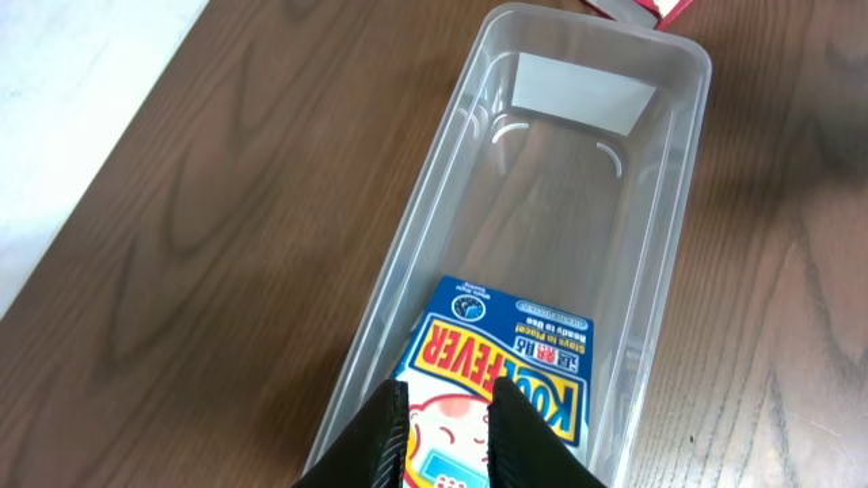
<question>Looking down the gripper's axis, how far ahead of the tips is the container at (x=544, y=216)?</question>
<answer>Around 234 millimetres forward.</answer>
<question>How much lateral travel brings the tool tip in line with the container at (x=544, y=216)?</question>
<answer>Approximately 80 millimetres to the right.</answer>
